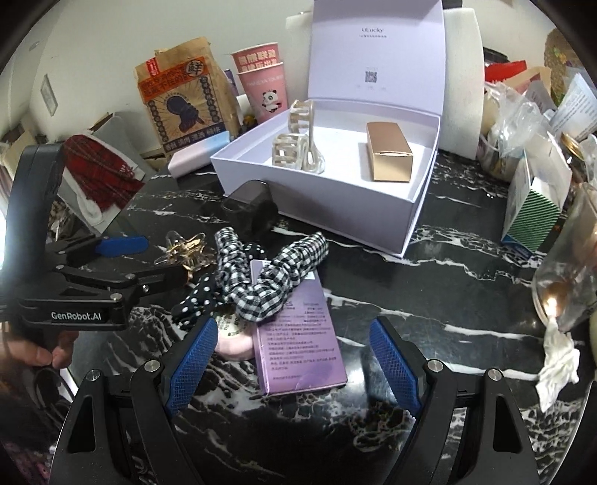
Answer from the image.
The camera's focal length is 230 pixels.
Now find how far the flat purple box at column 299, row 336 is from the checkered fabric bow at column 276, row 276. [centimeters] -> They're about 3.8 centimeters apart.
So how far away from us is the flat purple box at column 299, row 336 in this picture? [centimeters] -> About 13.1 centimeters.
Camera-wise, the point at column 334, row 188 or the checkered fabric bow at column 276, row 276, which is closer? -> The checkered fabric bow at column 276, row 276 is nearer.
